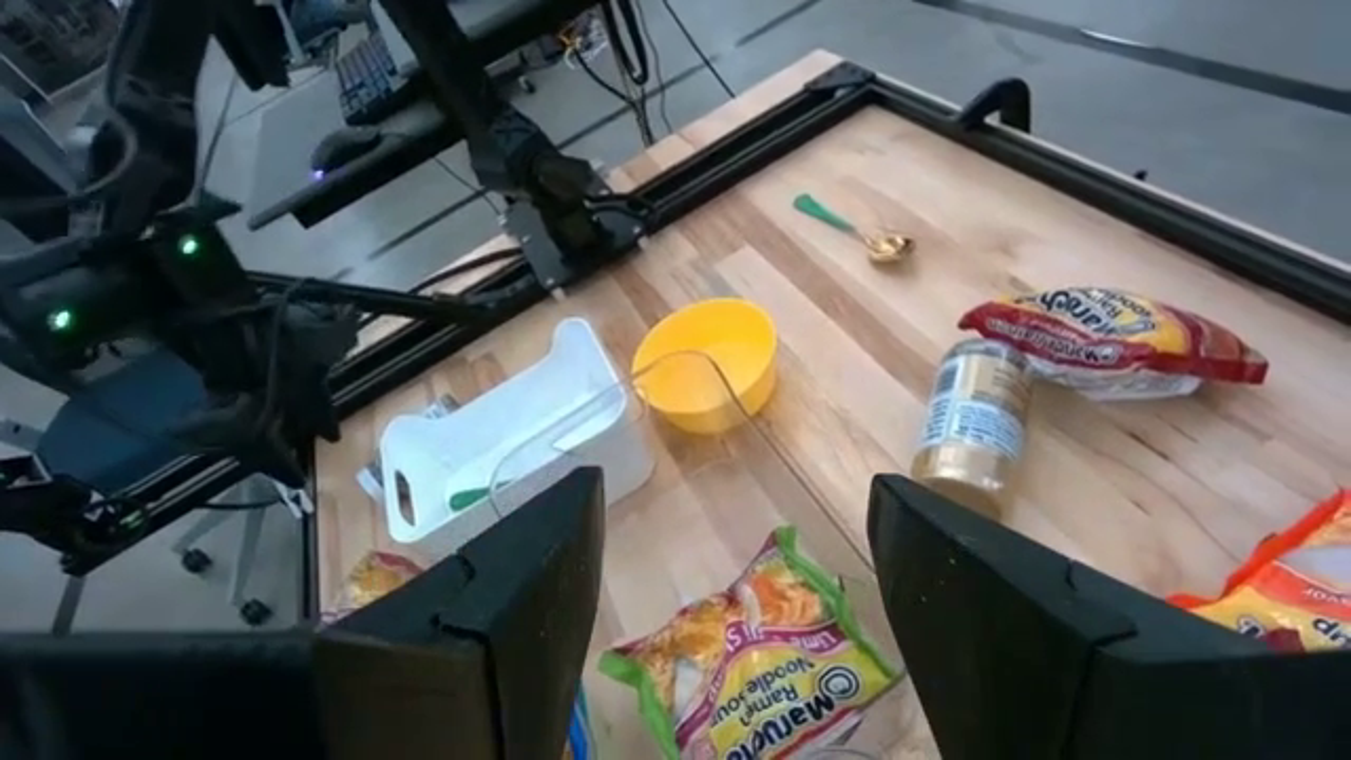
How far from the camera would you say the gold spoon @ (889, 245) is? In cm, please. 60.3 cm
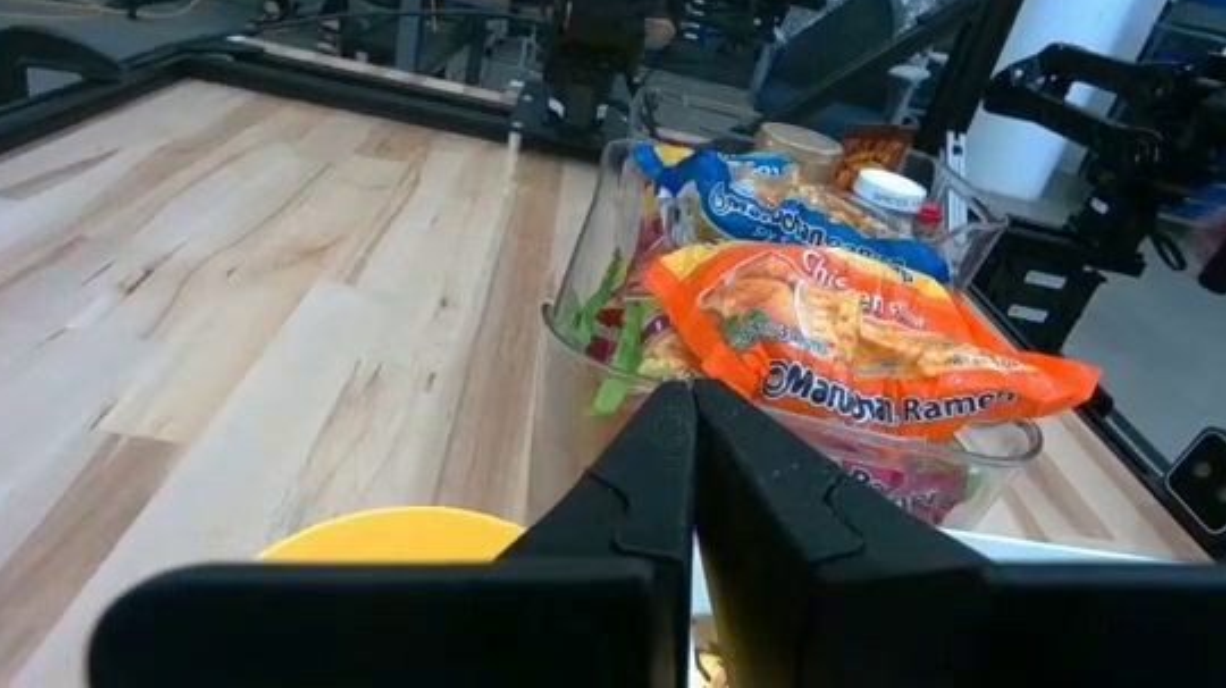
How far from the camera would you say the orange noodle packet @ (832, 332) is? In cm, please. 26.1 cm
